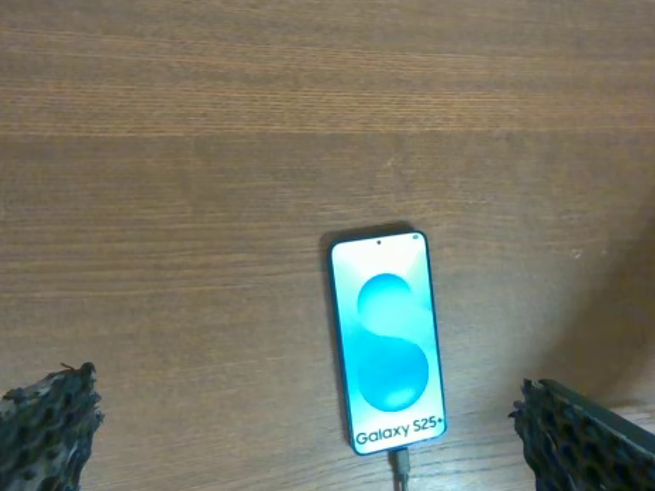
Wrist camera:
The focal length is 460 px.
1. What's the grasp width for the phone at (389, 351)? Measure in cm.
Somewhere near 7.4 cm.
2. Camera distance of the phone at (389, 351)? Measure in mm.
Roughly 331 mm from the viewpoint.
